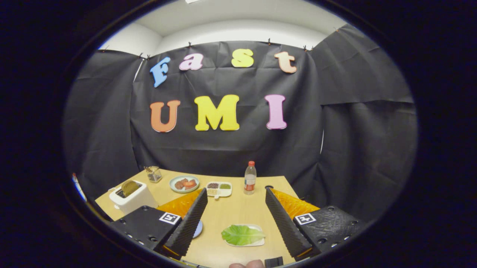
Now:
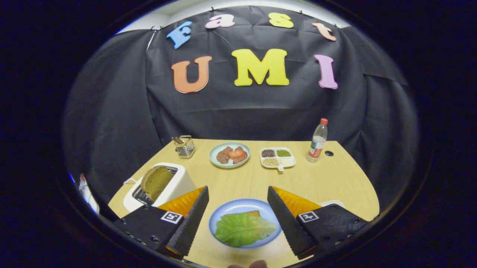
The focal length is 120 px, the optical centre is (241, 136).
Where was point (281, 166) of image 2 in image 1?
[218, 195]
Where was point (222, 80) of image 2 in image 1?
[186, 125]
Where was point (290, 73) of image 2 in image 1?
[241, 118]
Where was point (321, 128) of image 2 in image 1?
[250, 169]
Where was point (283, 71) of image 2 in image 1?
[234, 117]
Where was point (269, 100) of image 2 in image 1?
[221, 142]
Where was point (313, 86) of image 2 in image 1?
[261, 129]
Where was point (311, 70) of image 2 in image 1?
[261, 113]
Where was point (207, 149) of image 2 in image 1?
[169, 178]
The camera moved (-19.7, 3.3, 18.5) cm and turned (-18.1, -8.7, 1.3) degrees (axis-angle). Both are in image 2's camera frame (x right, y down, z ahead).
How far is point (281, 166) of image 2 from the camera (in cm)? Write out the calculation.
Match in image 1: (218, 195)
Lens distortion: too large to triangulate
Depth ~ 47.2 cm
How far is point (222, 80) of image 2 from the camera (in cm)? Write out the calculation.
Match in image 1: (186, 125)
Lens distortion: too large to triangulate
Depth ~ 69.7 cm
